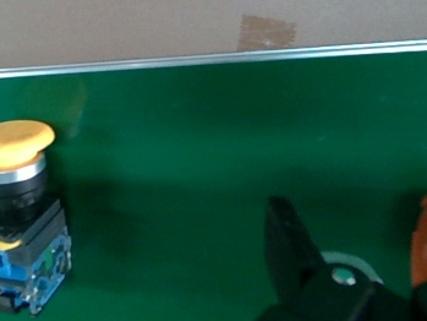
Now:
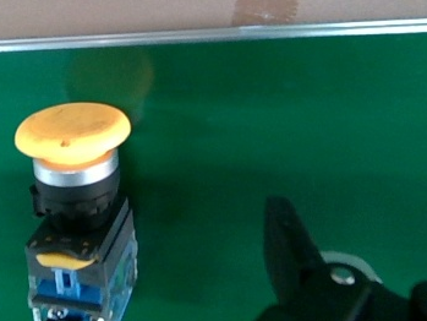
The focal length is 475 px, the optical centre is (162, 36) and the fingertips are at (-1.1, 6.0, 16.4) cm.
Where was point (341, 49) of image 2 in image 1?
[320, 69]
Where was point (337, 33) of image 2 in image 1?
[320, 55]
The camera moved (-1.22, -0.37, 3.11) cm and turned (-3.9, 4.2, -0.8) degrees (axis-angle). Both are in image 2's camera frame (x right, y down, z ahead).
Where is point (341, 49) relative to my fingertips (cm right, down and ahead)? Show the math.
In image 1: (320, 69)
Lens distortion: small
Without the rotation = (320, 69) rotated by (3.9, -4.2, 0.8) degrees = (282, 38)
Disparity in x = 282 - 341 = -59 px
Pixels from centre = 282 - 162 = 120 px
Depth = (focal length · move right - pixels from centre · move ahead) / disparity = (475 · (-1.22) - 120 · 3.11) / (-59) = (-579.5 - 373.2) / (-59) = -952.7 / (-59) = 16.1 cm
Right of the camera = (x - centre x) · depth / focal length = (341 - 162) · 16.1 / 475 = 6.1 cm
Down from the camera = (y - centre y) · depth / focal length = (49 - 36) · 16.1 / 475 = 0.4 cm
From the fingertips = (right, down, depth) - fingertips = (6.1, 0.4, 16.1) - (-1.1, 6.0, 16.4) = (7.2, -5.6, -0.3) cm
Between the fingers? no
